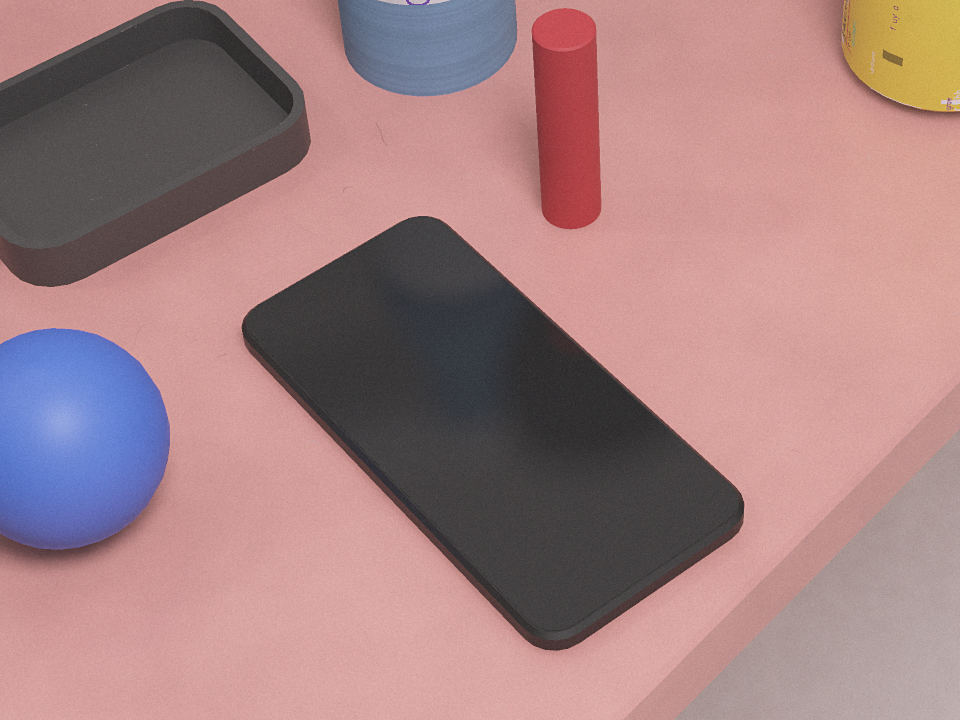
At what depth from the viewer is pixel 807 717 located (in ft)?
4.851

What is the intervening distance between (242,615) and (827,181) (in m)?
0.240

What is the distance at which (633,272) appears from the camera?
730 millimetres

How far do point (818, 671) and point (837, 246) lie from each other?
810mm

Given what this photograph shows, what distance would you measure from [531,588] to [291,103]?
211mm

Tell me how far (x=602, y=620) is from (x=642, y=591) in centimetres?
1.4

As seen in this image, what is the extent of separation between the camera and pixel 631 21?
807 millimetres

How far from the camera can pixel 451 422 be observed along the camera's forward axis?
684 millimetres

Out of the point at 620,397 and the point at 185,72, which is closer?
the point at 620,397

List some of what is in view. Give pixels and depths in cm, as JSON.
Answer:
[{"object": "phone", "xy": [494, 431], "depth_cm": 68.1}, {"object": "ball", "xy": [76, 438], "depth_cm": 63.0}]

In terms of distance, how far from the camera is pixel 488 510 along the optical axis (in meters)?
0.662

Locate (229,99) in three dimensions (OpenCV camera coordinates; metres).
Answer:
(-0.084, -0.088, 0.789)

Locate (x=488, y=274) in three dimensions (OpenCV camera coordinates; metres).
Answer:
(0.003, -0.026, 0.722)

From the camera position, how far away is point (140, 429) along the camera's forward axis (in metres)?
0.642

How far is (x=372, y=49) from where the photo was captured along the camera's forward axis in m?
0.781

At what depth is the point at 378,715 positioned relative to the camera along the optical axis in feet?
2.066

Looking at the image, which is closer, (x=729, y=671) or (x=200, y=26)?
(x=200, y=26)
